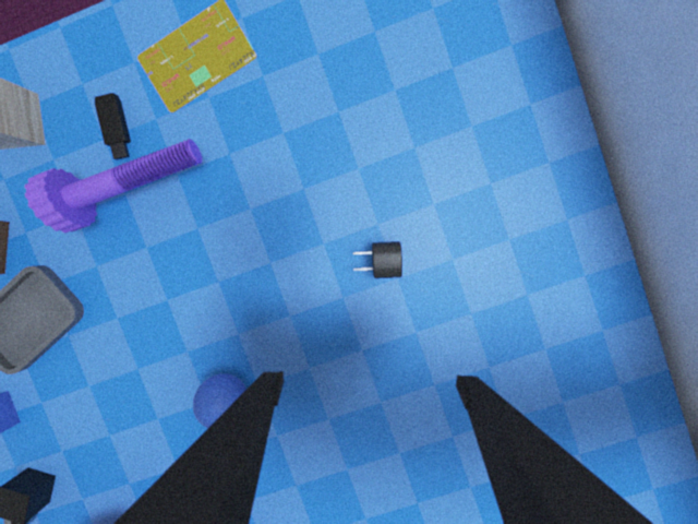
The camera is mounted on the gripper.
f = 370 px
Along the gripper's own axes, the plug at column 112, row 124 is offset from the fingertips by 20 cm left, 10 cm up and 19 cm forward.
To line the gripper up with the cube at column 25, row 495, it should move 28 cm left and 19 cm down.
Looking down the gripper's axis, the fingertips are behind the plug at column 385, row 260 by 14 cm.
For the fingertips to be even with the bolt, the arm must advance 15 cm.
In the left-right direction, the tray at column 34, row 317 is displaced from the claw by 28 cm left.
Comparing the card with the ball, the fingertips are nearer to the ball.
